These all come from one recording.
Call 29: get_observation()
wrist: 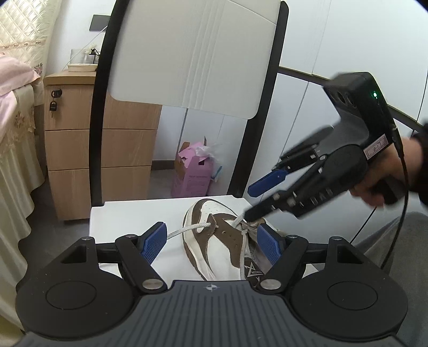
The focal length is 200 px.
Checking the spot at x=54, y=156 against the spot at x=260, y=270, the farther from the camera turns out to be the spot at x=54, y=156.
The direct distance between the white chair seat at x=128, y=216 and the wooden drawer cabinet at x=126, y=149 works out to 40.0 cm.
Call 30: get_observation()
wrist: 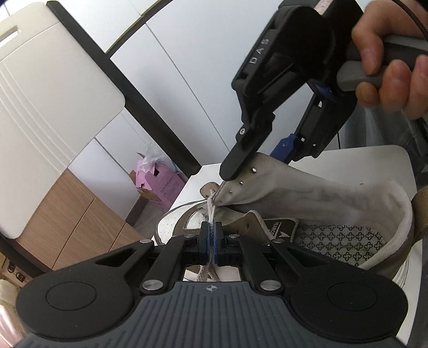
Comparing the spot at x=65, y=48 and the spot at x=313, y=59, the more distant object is the spot at x=65, y=48.
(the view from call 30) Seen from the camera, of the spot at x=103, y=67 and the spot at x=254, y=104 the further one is the spot at x=103, y=67.
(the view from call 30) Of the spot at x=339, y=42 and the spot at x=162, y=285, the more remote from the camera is the spot at x=339, y=42.
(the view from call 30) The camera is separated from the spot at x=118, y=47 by 47.5 cm.
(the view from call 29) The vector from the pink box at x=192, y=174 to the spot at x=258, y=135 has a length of 51.6 cm.
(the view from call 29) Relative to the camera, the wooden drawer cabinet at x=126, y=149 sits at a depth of 65.6 cm.
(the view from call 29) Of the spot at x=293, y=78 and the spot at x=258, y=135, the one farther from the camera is the spot at x=293, y=78.
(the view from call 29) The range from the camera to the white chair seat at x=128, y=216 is 32.6 cm.
